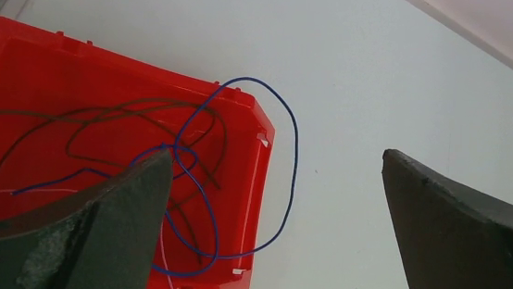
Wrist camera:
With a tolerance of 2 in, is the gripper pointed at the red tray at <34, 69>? Nope
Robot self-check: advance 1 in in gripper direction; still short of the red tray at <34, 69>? Yep
